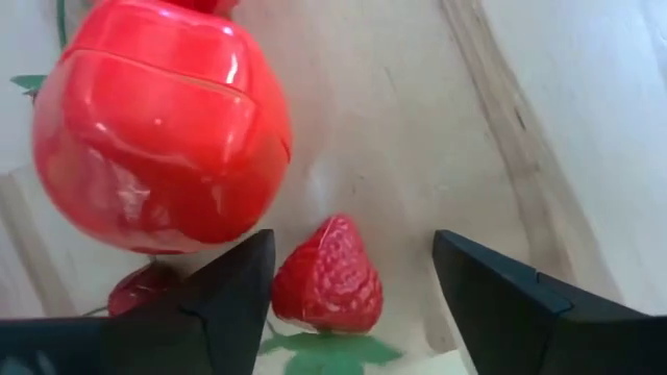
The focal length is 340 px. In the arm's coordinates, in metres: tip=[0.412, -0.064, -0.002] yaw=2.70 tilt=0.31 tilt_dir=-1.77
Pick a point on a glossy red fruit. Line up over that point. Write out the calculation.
Glossy red fruit: at (156, 146)
Going straight down, the gripper lands at: (365, 243)
Offset right in the picture: about -0.036 m
Offset up in the picture: about 0.029 m
Picture right, in the arm's axes = (cos(yaw), sin(yaw)) = (cos(2.70), sin(2.70)) = (-0.904, 0.427)
Picture up, in the arm's axes = (-sin(yaw), cos(yaw)) = (-0.427, -0.904)
Move = offset right * picture right + offset up * picture up = -0.036 * (-0.904, 0.427) + 0.029 * (-0.427, -0.904) = (0.020, -0.042) m
Target = tip + move = (0.412, -0.064) + (0.020, -0.042) = (0.432, -0.106) m
Distance to move = sqrt(0.020^2 + (-0.042)^2) = 0.047 m
Lined up before the move (within 0.02 m)? 0.047 >= 0.02, so no
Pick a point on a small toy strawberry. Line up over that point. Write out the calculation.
Small toy strawberry: at (326, 276)
Going straight down, the gripper lands at: (365, 243)
Offset right in the picture: about -0.011 m
Offset up in the picture: about -0.005 m
Picture right, in the arm's axes = (cos(yaw), sin(yaw)) = (cos(2.70), sin(2.70)) = (-0.904, 0.427)
Picture up, in the arm's axes = (-sin(yaw), cos(yaw)) = (-0.427, -0.904)
Move = offset right * picture right + offset up * picture up = -0.011 * (-0.904, 0.427) + (-0.005) * (-0.427, -0.904) = (0.012, 0.000) m
Target = tip + move = (0.412, -0.064) + (0.012, 0.000) = (0.424, -0.064) m
Distance to move = sqrt(0.012^2 + 0.000^2) = 0.012 m
Lined up before the move (within 0.02 m)? 0.012 < 0.02, so yes
